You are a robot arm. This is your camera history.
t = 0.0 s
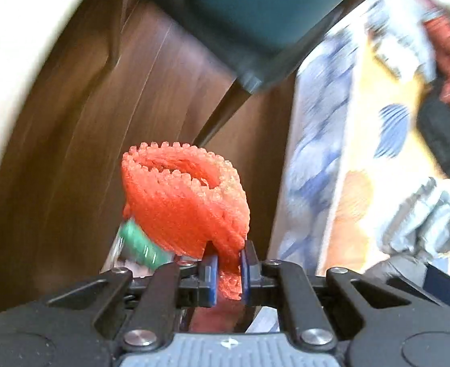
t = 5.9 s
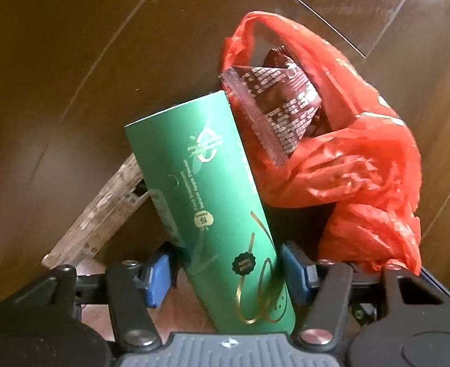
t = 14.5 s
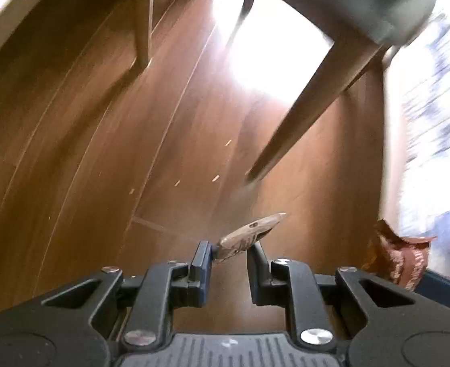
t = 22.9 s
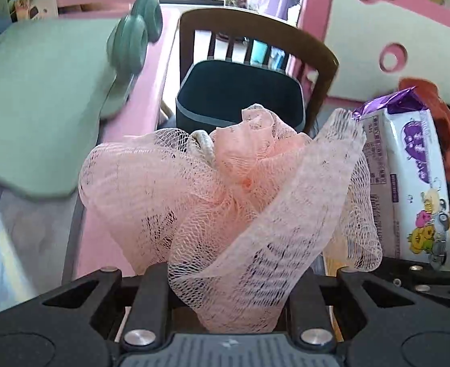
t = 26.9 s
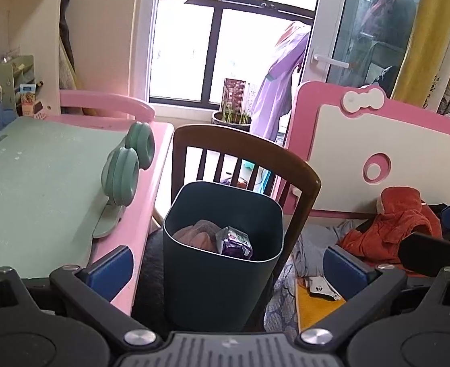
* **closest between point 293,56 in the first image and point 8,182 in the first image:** point 293,56 in the first image
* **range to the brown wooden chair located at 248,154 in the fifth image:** 0.835 metres
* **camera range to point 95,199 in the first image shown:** 0.729 metres
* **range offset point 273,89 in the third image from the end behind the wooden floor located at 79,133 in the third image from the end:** 0.109 metres
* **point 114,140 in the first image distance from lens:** 0.767 metres
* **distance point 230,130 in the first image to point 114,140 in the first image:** 0.335 metres
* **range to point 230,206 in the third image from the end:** 0.591 metres
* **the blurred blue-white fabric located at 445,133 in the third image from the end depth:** 0.329 metres
